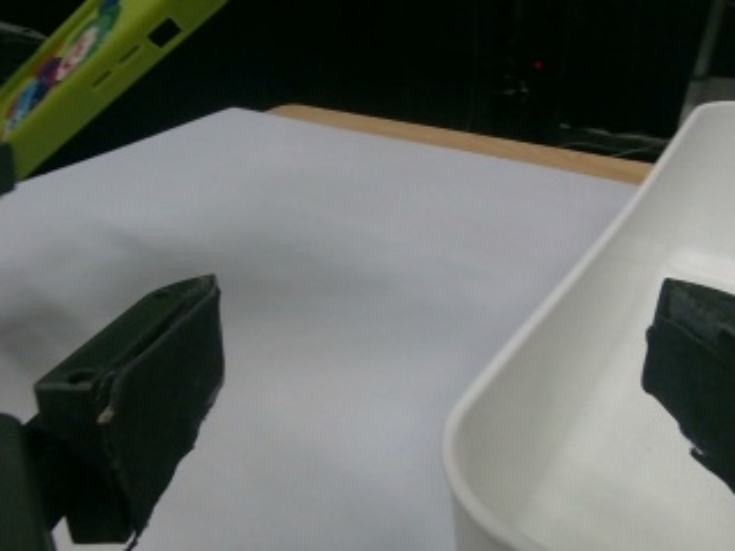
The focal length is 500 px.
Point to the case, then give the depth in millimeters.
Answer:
(86, 63), 175 millimeters

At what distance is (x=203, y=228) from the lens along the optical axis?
1.314 feet

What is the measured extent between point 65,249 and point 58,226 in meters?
0.05

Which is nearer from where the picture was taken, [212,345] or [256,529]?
[212,345]

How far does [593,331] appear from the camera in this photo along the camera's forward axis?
7.29 inches

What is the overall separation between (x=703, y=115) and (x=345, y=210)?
24.6 centimetres

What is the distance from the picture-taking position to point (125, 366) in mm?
66

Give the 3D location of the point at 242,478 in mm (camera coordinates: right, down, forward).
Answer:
(-52, 86, 211)

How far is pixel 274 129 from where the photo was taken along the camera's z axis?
58.6 centimetres

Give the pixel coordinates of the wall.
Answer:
(538,379)

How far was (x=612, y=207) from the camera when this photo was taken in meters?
0.37

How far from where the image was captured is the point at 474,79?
4.966 feet

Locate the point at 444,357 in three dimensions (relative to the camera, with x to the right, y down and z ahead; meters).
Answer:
(0.040, 0.042, 0.257)

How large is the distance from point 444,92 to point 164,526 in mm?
1568

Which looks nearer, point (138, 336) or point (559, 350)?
point (138, 336)

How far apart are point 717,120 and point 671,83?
1933 millimetres

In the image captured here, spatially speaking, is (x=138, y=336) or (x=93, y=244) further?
(x=93, y=244)

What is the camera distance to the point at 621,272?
0.628 feet

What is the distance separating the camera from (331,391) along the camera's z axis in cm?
24.5
